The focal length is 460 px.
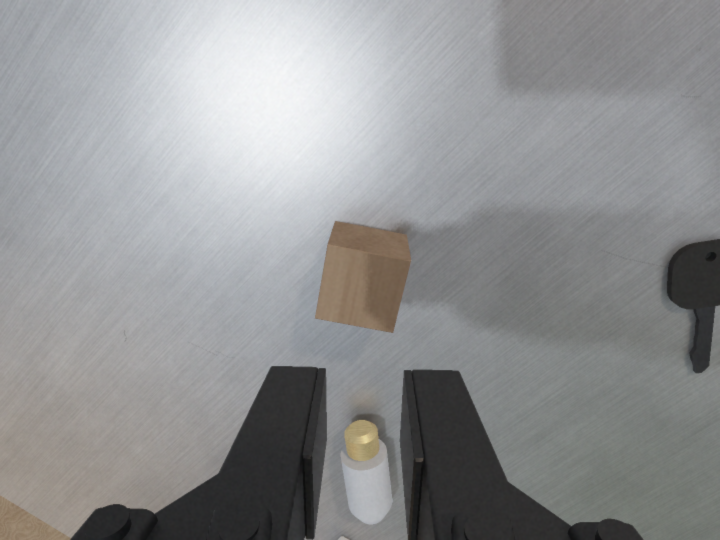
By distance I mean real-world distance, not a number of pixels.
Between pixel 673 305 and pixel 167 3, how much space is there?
8.73 inches

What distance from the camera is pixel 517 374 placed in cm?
20.5

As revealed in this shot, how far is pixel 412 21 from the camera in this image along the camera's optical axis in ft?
0.506

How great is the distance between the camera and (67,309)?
201mm

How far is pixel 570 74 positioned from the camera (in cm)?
15.8

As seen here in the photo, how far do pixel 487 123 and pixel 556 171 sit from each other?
32mm

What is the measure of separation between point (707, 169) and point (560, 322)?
0.077m

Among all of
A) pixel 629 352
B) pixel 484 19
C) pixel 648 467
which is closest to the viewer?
pixel 484 19

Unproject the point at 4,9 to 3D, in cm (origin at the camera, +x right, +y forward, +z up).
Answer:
(-12.1, 15.8, 8.9)

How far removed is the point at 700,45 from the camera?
0.154 metres

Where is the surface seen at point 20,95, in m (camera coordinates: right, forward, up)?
(-0.123, 0.168, 0.063)

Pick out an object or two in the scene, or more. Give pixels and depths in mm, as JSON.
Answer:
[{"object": "cube", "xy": [363, 277], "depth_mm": 159}, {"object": "key", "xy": [697, 293], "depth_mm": 184}, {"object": "plug", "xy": [366, 472], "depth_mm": 202}]

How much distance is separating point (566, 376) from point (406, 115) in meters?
0.132

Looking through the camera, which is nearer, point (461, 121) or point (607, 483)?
point (461, 121)

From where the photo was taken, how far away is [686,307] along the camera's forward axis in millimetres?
186

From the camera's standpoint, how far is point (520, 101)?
0.162 meters

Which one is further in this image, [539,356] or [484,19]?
[539,356]

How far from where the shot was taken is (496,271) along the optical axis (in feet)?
0.613
